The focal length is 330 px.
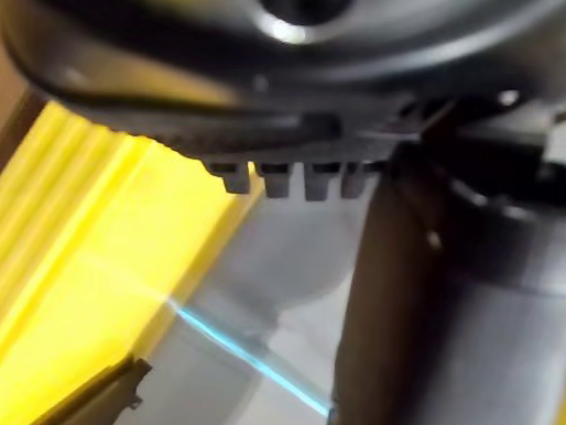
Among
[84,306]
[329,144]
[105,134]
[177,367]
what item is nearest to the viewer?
[329,144]

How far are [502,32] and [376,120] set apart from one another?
0.02 m

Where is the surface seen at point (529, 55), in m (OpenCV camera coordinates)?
(0.032, -0.021, 0.043)

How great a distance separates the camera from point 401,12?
0.136ft

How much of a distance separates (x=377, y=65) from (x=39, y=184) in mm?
187

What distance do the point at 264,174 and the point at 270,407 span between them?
76.2 centimetres

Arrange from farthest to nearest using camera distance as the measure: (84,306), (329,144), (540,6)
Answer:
(84,306)
(329,144)
(540,6)

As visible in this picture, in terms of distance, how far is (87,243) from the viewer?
0.651ft

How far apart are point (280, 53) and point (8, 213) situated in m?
0.19

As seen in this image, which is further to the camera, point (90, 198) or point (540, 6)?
point (90, 198)

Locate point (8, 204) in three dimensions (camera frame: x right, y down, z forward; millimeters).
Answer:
(-140, -4, 177)

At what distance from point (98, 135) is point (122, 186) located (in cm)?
3.3

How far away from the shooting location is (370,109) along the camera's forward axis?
5.0 cm

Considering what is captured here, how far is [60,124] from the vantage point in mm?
170

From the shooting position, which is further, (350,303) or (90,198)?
(90,198)

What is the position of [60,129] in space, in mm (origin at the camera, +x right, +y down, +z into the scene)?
(-109, -40, 170)

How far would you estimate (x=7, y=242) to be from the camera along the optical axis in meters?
0.18

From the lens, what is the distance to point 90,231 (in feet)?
0.64

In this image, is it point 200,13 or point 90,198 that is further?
point 90,198

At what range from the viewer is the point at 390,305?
0.194ft

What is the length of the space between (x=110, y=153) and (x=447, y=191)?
0.17 metres

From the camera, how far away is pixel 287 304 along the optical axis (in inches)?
28.48

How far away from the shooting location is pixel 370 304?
0.07 metres
